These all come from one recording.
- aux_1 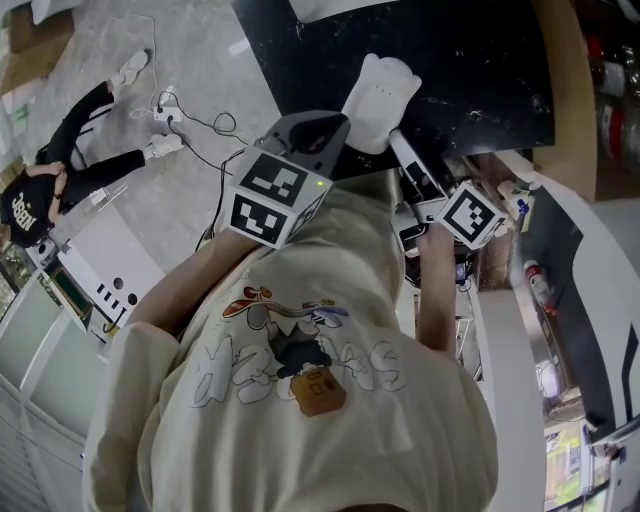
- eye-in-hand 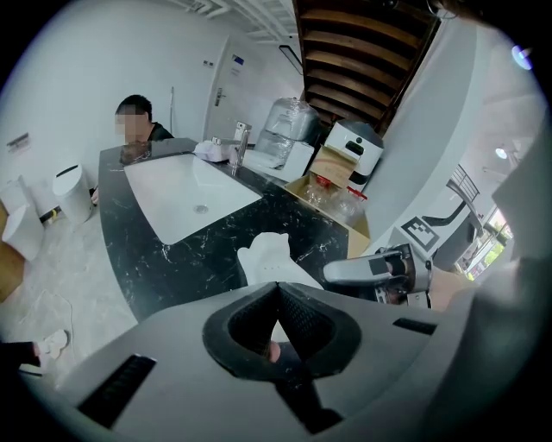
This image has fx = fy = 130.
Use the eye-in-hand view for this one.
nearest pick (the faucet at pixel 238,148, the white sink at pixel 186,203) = white sink
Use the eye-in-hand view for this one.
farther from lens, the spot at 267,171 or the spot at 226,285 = spot at 267,171
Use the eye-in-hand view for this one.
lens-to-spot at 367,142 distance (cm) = 90
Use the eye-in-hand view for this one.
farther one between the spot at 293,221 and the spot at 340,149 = spot at 340,149
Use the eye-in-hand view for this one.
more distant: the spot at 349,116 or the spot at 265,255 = spot at 349,116
